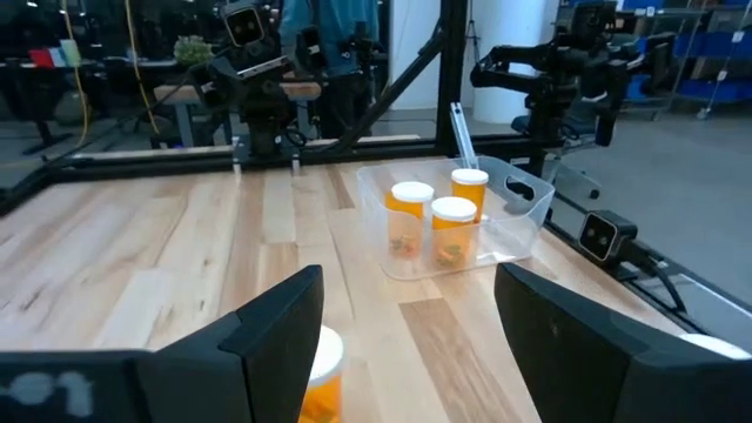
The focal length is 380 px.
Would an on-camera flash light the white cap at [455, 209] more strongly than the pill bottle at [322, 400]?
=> No.
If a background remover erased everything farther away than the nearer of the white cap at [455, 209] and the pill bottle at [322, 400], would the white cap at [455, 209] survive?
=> No.
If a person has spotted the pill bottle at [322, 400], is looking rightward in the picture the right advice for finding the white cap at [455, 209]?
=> Yes.
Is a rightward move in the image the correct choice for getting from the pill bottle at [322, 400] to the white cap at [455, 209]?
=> Yes.
